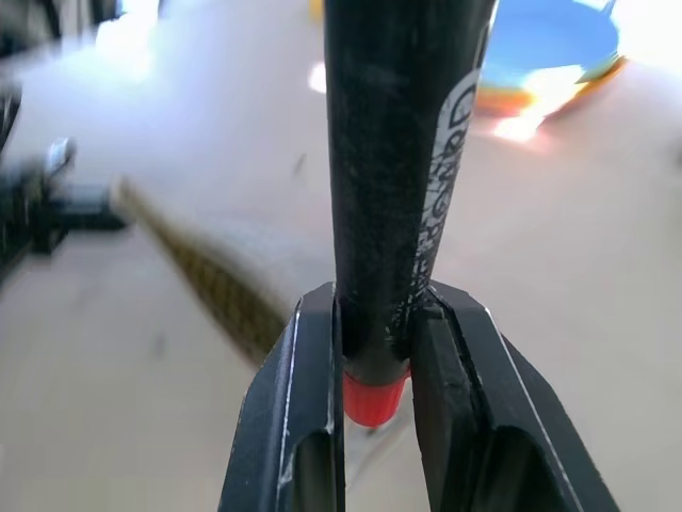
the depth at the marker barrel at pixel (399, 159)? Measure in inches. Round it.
Maybe 2 inches.
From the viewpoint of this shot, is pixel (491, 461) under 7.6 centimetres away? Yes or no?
yes
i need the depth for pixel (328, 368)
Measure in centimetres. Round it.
Around 6 centimetres.
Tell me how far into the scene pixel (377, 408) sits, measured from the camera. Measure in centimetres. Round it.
I'd estimate 11 centimetres.
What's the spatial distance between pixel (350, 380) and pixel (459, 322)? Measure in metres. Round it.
It comes to 0.03 metres.
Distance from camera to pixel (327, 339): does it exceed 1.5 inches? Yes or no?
yes
